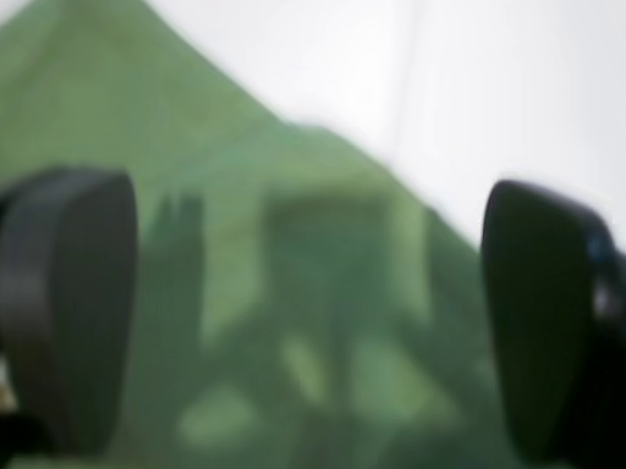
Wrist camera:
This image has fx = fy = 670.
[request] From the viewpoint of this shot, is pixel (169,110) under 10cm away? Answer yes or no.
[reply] no
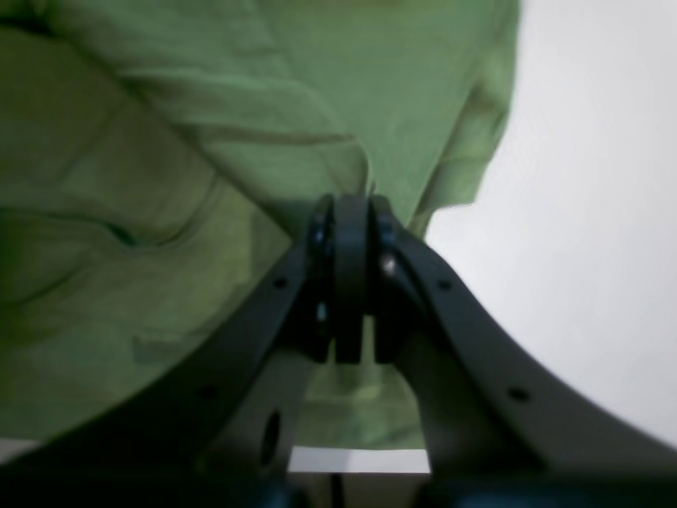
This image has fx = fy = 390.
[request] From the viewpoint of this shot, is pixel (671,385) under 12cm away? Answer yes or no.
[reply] no
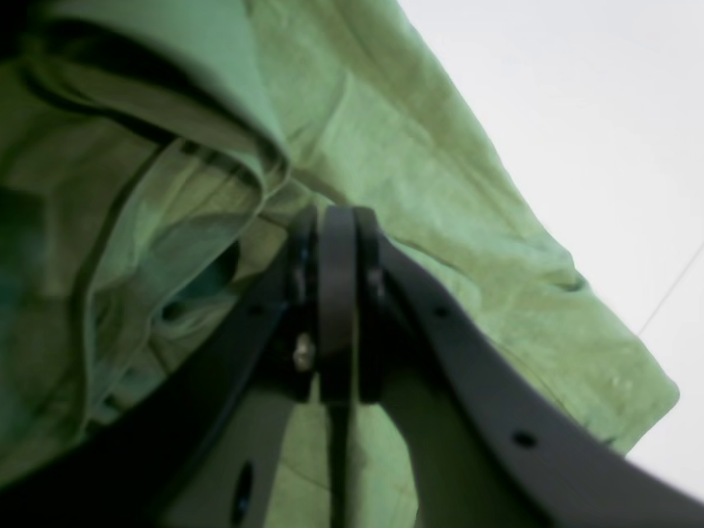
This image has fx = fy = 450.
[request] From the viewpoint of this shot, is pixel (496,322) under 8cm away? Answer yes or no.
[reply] no
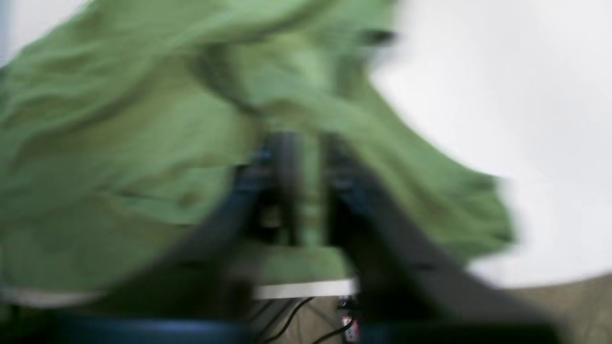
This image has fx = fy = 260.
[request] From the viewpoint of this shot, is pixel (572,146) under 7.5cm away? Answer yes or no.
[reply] no
